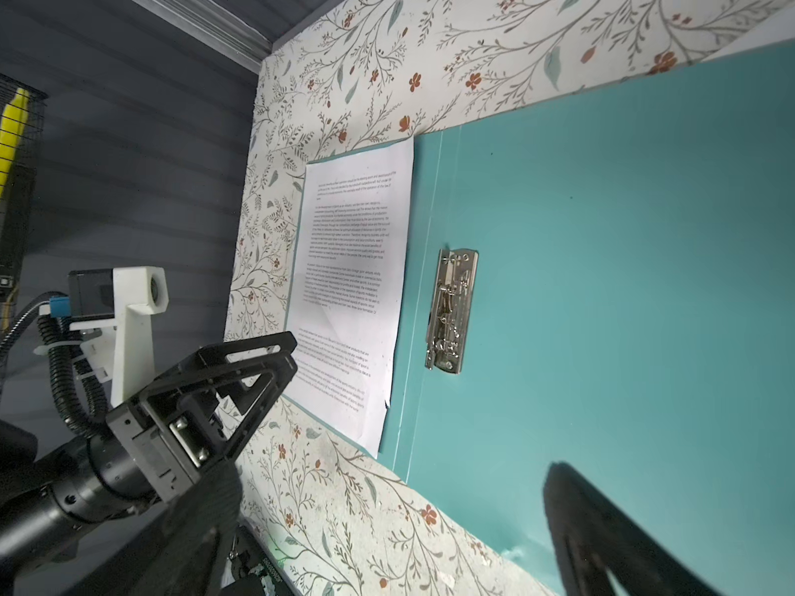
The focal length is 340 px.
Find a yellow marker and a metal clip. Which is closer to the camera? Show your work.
Yellow marker: pixel (8, 133), depth ≈ 33.6 cm
Metal clip: pixel (458, 261), depth ≈ 28.8 cm
Depths: 28.8 < 33.6
Closer to the camera: metal clip
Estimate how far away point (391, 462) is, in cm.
32.1
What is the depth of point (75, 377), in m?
0.224
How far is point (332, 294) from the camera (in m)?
0.408
